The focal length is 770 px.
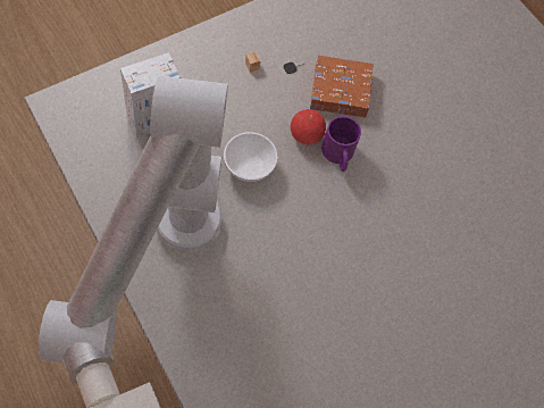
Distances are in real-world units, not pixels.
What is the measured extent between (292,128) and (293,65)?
0.193m

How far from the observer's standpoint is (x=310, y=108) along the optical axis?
65.40 inches

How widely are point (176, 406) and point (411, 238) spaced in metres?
0.919

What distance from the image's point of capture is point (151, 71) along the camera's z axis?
1465mm

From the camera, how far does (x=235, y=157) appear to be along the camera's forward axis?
158.9cm

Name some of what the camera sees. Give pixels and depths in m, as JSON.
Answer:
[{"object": "bowl", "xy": [250, 157], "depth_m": 1.596}, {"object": "mug", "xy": [344, 135], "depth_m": 1.631}, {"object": "box", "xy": [342, 86], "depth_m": 1.649}]

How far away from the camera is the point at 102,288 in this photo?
122.3 cm

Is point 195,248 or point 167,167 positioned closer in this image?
point 167,167

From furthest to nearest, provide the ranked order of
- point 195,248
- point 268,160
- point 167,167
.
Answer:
point 268,160
point 195,248
point 167,167

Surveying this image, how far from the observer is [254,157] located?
1.596m

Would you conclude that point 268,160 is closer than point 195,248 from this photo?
No

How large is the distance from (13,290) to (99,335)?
1.083m

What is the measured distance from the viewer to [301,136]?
1579 mm

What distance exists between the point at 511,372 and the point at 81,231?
1338 millimetres

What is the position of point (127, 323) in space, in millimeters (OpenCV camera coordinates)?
(-414, 342, 2206)

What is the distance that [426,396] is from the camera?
143.0 cm

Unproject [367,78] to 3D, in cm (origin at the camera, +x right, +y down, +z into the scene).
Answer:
(20.6, -27.0, 166.3)

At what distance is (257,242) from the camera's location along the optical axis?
152.2 centimetres
